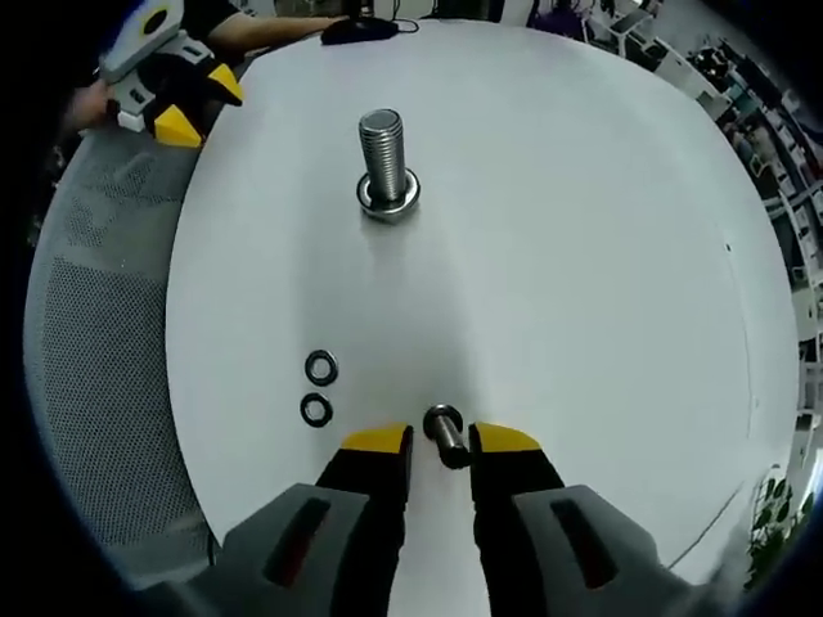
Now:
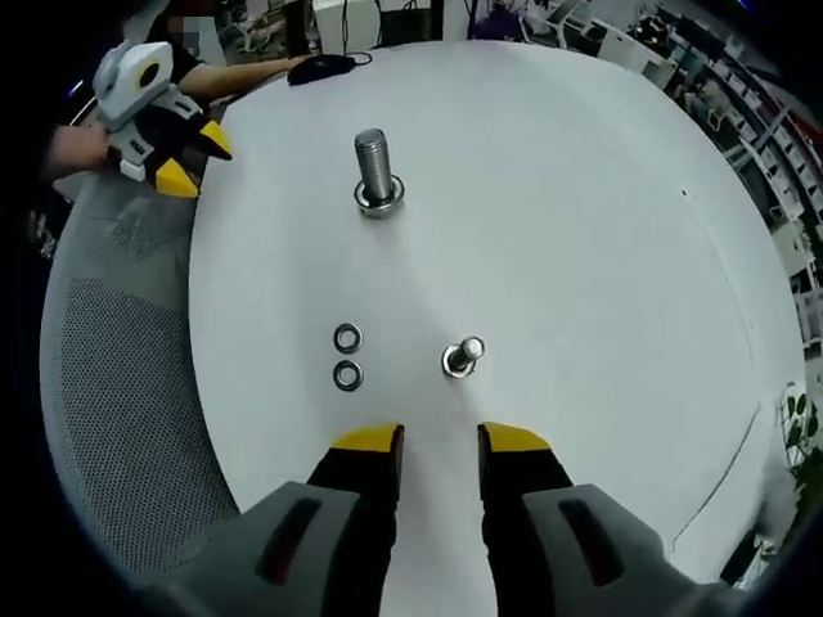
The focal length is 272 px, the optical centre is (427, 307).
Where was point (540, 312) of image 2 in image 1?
[553, 377]
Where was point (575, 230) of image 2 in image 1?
[615, 279]
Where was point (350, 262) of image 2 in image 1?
[340, 272]
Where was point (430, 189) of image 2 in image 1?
[455, 194]
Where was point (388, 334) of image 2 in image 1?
[370, 372]
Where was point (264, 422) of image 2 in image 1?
[228, 431]
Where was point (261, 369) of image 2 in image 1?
[229, 376]
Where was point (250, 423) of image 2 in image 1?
[214, 428]
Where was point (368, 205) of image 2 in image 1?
[371, 205]
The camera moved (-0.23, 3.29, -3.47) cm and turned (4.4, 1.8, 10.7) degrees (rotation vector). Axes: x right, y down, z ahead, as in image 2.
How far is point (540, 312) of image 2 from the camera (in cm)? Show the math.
Match in image 1: (553, 377)
Lens distortion: too large to triangulate
Depth by eye: about 17.3 cm
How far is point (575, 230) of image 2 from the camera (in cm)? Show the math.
Match in image 1: (615, 279)
Lens distortion: too large to triangulate
Depth by eye: about 19.6 cm
